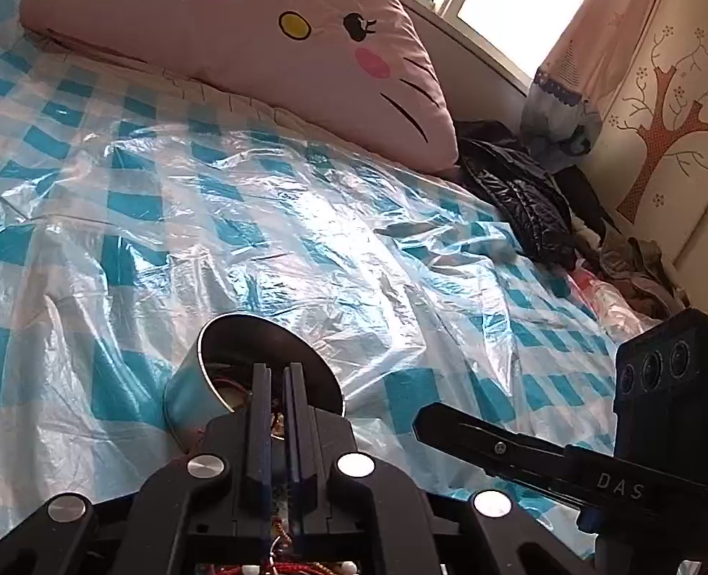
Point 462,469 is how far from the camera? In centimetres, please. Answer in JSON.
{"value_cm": 33.0}
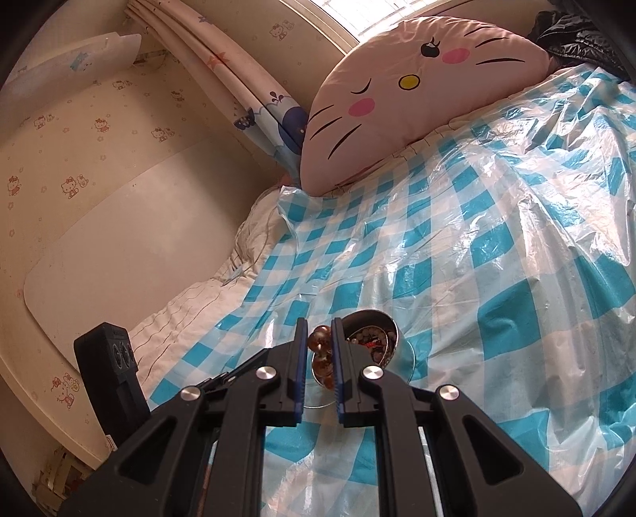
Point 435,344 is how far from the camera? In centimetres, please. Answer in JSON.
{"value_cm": 21.2}
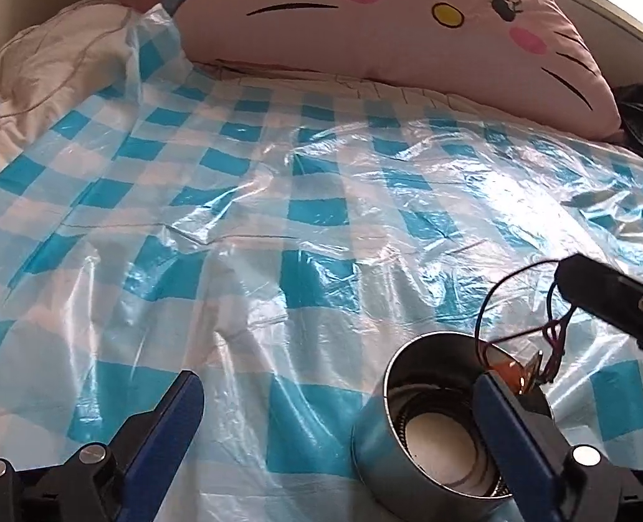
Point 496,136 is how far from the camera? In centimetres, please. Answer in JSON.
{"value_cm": 64.2}
